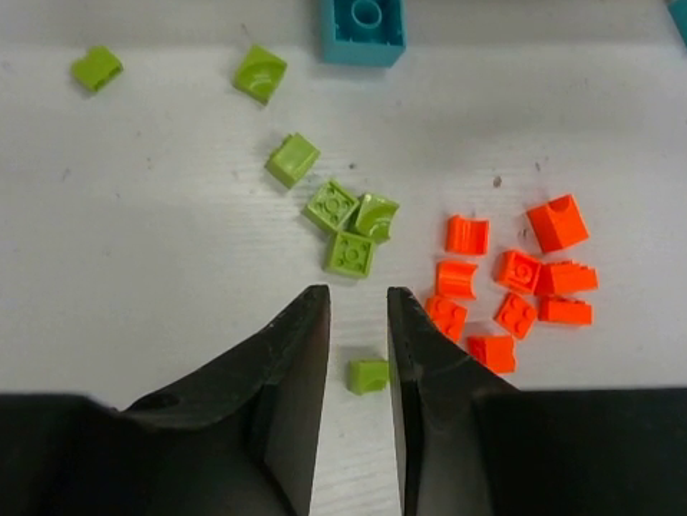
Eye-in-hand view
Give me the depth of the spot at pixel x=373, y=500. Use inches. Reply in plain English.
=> The distance between the lens and the spot at pixel x=373, y=500 is 9.0 inches.
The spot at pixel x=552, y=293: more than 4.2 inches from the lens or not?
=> yep
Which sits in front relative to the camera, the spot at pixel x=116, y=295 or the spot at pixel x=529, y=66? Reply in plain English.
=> Between the spot at pixel x=529, y=66 and the spot at pixel x=116, y=295, the nearer to the camera turns out to be the spot at pixel x=116, y=295.
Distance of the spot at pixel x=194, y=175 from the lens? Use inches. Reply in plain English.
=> As far as I can tell, the spot at pixel x=194, y=175 is 8.8 inches from the camera.
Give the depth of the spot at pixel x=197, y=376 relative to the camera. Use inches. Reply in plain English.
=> Along the camera's viewing axis, the spot at pixel x=197, y=376 is 3.5 inches out.
